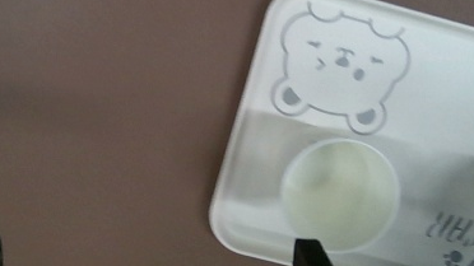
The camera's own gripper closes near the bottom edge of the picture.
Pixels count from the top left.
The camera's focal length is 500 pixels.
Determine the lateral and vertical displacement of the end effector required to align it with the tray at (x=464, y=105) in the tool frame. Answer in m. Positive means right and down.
[0.238, -0.021]
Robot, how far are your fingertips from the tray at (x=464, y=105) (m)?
0.332
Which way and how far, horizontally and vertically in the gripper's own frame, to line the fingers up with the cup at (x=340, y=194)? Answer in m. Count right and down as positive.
[0.141, 0.052]
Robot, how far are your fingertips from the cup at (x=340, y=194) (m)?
0.275
